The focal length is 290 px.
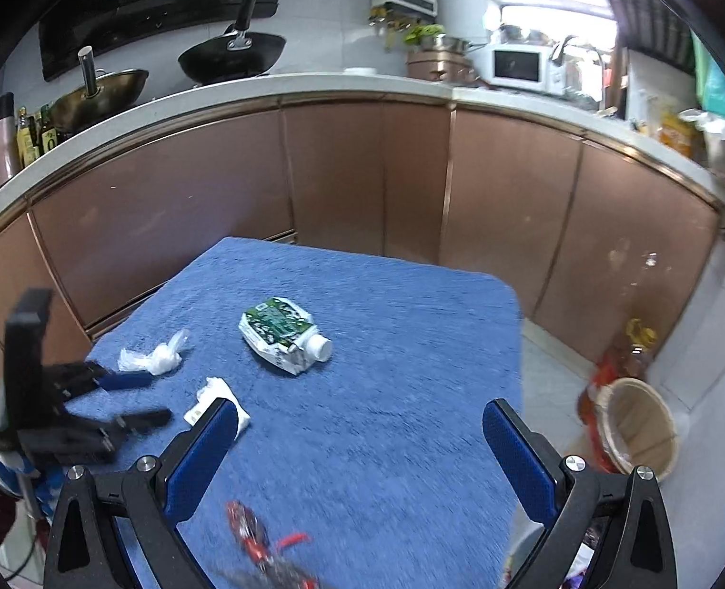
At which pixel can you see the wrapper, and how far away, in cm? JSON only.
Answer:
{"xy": [270, 553], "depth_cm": 14.2}

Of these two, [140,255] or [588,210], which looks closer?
[140,255]

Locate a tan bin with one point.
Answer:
[635, 431]

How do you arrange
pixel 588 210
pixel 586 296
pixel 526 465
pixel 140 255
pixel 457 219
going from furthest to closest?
pixel 457 219 → pixel 586 296 → pixel 588 210 → pixel 140 255 → pixel 526 465

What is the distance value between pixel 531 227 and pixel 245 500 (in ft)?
3.045

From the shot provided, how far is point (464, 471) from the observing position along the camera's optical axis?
0.668 feet

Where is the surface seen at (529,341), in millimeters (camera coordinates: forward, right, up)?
(923, 602, -158)

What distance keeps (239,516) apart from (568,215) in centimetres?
92.2

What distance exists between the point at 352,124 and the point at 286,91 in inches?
7.89

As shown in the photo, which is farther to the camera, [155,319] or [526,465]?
[155,319]

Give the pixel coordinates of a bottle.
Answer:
(637,348)

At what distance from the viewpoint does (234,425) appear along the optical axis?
0.099 metres

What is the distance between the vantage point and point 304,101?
0.539m

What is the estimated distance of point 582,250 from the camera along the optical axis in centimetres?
65.5

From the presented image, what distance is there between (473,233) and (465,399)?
82.1cm

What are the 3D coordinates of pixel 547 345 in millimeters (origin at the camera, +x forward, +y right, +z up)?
(864, 642, -164)

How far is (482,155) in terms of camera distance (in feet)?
2.631

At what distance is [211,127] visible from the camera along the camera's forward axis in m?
0.451

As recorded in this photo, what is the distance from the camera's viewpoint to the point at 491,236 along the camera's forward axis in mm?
907

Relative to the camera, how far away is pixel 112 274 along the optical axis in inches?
17.19
